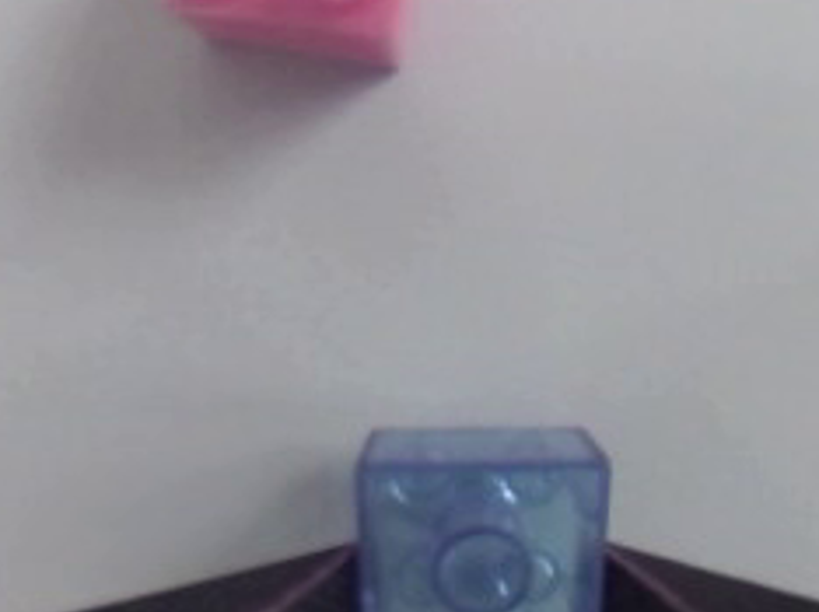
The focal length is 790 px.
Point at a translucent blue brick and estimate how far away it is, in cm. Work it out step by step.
Location: (484, 501)
Edge pixels: (362, 554), (600, 554)
Size in the image = 600 - 362 = 238 px
Real size ~ 2.9 cm
Distance = focal length * real size / size in the image = 790 * 2.9 / 238 = 9.6 cm
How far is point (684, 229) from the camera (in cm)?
11.6
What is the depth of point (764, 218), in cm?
11.7
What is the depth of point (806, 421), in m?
0.121
